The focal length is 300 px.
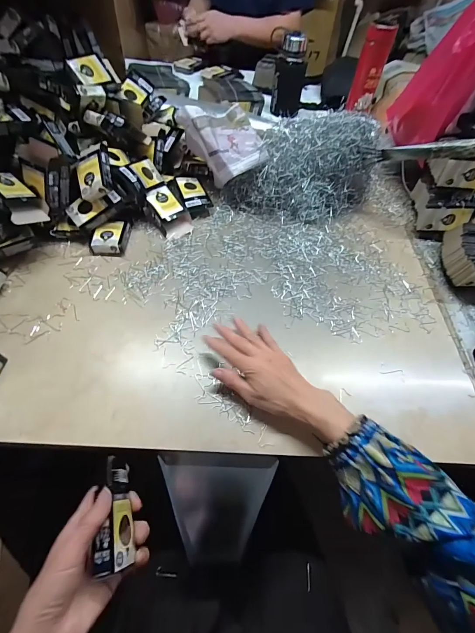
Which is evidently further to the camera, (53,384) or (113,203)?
(113,203)

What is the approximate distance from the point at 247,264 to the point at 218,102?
51.0 cm

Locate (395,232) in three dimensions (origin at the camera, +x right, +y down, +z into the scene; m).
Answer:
(0.326, -0.174, 0.628)

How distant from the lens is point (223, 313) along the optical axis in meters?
0.482

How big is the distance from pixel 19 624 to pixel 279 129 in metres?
0.724

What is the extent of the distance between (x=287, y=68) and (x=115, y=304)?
30.49 inches

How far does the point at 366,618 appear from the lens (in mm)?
853

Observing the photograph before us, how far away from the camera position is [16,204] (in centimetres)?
45.4

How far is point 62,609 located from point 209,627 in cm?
26.9

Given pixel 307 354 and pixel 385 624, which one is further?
pixel 385 624

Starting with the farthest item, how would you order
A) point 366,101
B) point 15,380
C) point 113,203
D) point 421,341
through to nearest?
point 366,101
point 113,203
point 421,341
point 15,380

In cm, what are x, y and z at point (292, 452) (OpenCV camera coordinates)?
(6.7, 16.4, 36.7)

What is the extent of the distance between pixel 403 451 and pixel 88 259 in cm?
53.7

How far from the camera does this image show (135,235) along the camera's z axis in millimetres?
569

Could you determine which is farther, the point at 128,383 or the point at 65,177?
the point at 65,177

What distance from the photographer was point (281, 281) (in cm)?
52.7

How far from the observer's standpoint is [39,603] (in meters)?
0.253

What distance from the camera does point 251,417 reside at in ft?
1.297

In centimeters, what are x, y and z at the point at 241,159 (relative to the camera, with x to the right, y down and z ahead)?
(0.8, -29.2, 56.7)

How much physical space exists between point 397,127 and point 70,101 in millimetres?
655

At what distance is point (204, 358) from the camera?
43.9 centimetres

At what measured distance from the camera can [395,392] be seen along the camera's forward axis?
1.415 feet

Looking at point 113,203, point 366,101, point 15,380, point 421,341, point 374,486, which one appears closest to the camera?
point 374,486
